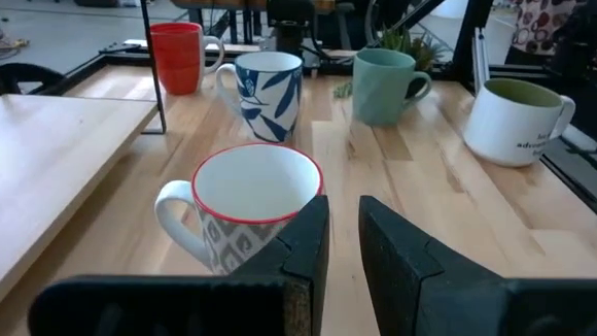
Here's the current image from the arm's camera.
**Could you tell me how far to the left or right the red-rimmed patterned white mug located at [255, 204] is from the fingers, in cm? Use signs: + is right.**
-5.8

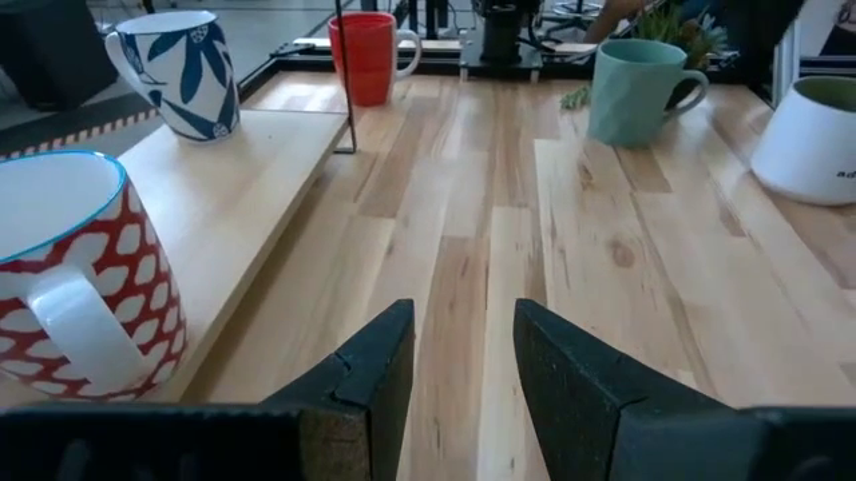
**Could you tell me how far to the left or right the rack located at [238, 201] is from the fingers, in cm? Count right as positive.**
-16.7

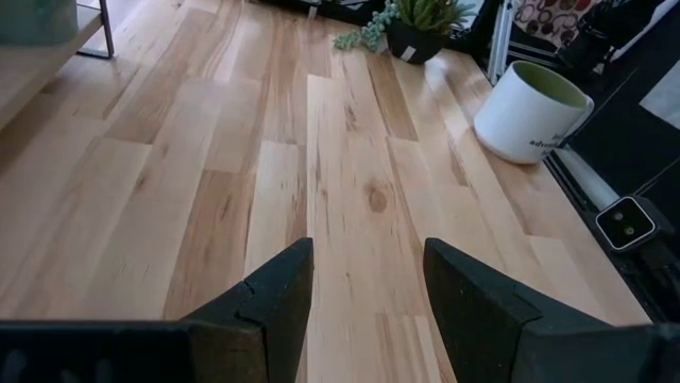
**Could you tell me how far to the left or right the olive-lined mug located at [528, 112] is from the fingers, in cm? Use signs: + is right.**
+19.4

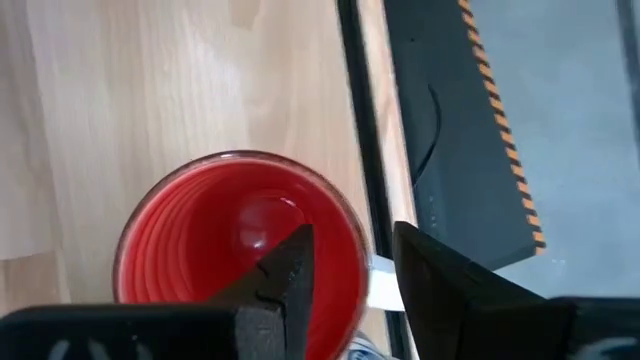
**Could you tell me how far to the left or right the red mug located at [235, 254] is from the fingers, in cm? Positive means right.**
-6.3

